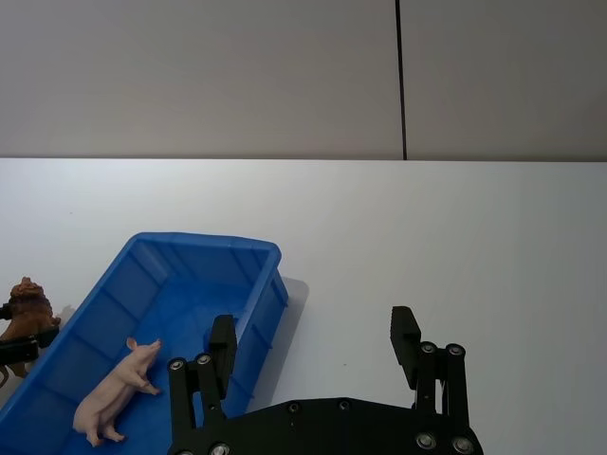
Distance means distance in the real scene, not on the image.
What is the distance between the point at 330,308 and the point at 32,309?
1.043 ft

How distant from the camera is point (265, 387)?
1.091 ft

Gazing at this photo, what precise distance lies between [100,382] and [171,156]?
39.3 cm

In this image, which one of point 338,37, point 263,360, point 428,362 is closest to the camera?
point 428,362

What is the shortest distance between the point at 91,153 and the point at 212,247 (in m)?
0.483

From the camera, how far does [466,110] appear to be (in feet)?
1.428

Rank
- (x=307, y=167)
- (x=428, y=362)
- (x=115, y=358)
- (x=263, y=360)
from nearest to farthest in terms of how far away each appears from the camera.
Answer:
(x=428, y=362)
(x=263, y=360)
(x=115, y=358)
(x=307, y=167)

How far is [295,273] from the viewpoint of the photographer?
41.2 cm

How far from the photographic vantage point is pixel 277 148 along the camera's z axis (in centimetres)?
56.4

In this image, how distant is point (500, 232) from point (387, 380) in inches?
7.81

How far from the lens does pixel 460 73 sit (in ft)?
1.334

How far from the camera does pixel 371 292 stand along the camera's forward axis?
0.376 meters

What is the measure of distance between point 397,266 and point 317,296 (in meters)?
0.089

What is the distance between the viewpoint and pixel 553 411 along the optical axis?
0.272 m

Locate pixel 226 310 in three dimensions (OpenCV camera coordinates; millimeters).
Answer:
(-80, 88, 397)

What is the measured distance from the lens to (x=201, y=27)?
1.506 ft

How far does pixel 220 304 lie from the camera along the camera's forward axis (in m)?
0.404

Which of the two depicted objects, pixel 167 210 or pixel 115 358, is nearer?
pixel 115 358

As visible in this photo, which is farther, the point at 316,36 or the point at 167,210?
the point at 167,210

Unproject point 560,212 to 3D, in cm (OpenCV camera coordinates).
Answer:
(27.1, -1.6, 38.8)

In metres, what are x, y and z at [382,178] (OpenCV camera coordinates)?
(0.105, -0.064, 0.482)

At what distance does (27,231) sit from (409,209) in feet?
1.904

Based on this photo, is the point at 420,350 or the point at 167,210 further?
the point at 167,210
